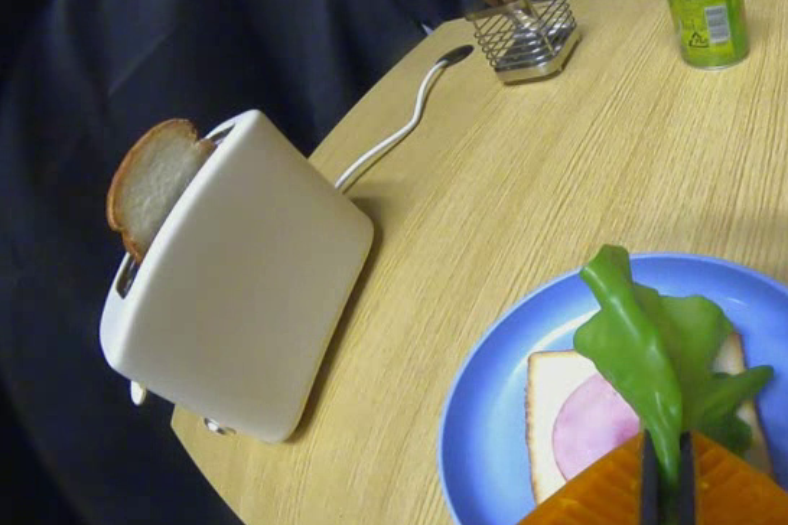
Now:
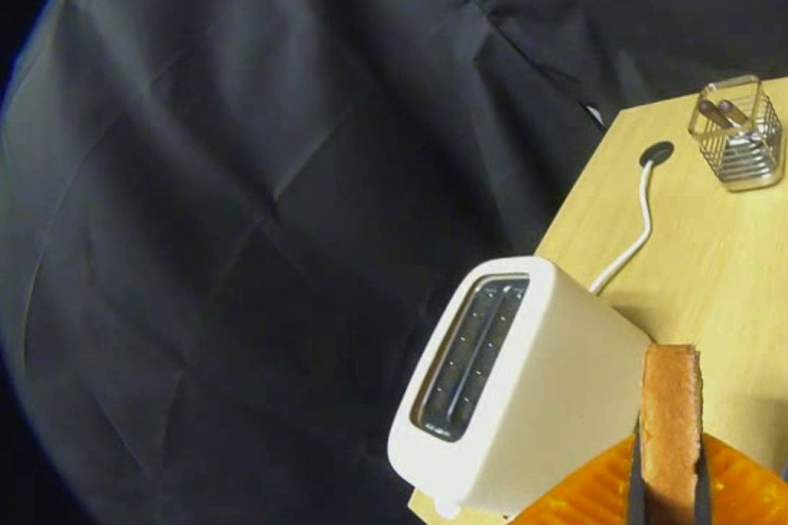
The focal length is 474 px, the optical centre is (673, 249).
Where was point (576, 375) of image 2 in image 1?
[265, 241]
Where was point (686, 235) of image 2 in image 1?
[447, 127]
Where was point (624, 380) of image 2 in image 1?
[328, 259]
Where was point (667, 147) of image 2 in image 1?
[466, 51]
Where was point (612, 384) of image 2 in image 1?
[311, 260]
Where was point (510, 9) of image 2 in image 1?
out of view
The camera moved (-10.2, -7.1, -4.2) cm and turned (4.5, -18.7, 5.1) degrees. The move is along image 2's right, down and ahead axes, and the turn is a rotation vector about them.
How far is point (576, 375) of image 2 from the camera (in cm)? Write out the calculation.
Same point in image 1: (265, 241)
Lens distortion: too large to triangulate
Estimated depth ~ 32.5 cm
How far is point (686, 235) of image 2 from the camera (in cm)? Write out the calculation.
Same point in image 1: (447, 127)
Lens distortion: too large to triangulate
Estimated depth ~ 52.4 cm
